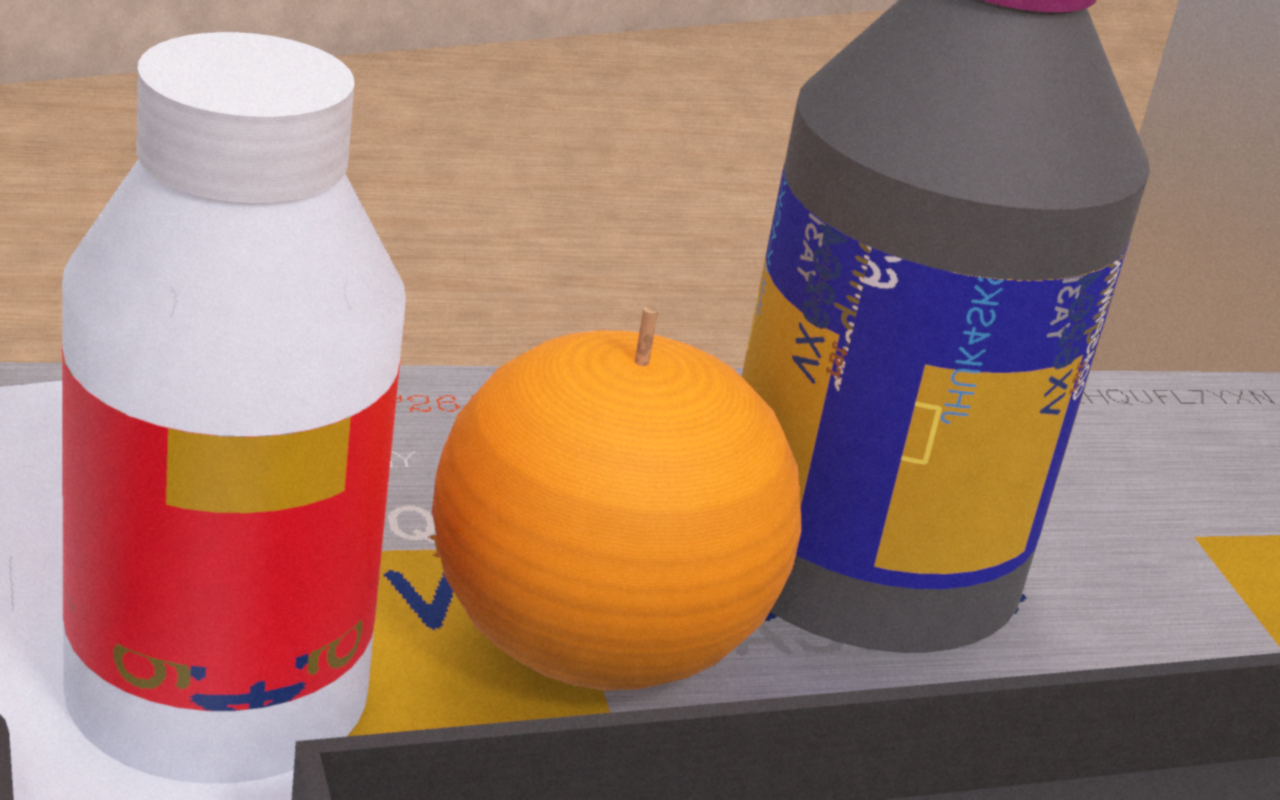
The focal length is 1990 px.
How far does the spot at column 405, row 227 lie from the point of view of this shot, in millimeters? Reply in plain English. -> I'd estimate 2550 mm.
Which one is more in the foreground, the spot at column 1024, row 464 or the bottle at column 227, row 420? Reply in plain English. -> The bottle at column 227, row 420 is the nearer one.
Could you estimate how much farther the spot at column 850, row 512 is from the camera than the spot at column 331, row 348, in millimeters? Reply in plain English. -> Approximately 76 mm.
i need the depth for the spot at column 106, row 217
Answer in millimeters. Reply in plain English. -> Maybe 287 mm.
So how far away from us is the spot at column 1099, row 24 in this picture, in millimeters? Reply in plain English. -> Estimated at 3667 mm.
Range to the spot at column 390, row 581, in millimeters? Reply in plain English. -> About 369 mm from the camera.
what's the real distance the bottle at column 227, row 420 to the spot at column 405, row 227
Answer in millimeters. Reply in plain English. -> approx 2293 mm
